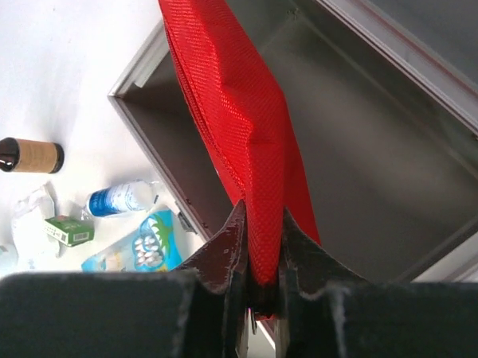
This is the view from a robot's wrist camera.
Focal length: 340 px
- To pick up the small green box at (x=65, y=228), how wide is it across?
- Approx. 3.4 centimeters.
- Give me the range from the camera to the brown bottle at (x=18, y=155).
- Approx. 43.2 centimeters.
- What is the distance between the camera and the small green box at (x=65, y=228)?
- Approx. 42.8 centimeters.
